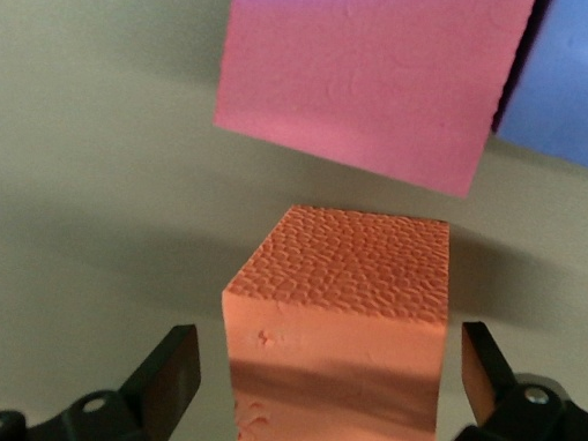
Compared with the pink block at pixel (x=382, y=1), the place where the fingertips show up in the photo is lower.
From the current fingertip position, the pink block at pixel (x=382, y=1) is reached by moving 1 cm right, 10 cm up and 7 cm back.
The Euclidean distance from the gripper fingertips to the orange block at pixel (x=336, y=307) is 6 cm.
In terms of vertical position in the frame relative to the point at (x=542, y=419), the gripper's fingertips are further up.
